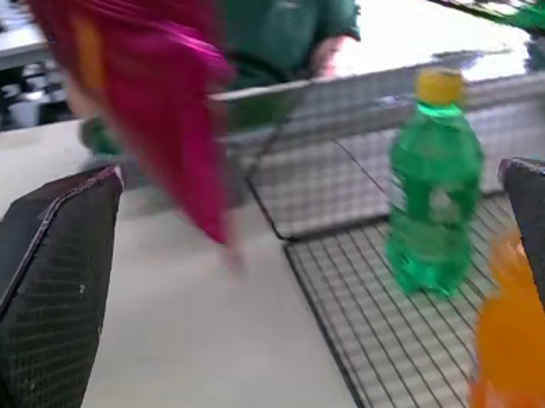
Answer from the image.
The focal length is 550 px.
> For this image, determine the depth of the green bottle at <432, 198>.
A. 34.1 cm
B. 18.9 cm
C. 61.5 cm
A.
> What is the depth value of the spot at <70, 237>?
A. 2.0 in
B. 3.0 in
B.
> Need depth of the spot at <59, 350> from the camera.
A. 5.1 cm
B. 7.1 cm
B.
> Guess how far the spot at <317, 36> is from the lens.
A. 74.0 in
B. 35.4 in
B.
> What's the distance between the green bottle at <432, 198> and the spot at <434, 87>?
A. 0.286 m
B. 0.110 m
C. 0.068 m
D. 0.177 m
C.
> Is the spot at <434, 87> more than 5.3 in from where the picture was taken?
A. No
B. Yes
B.
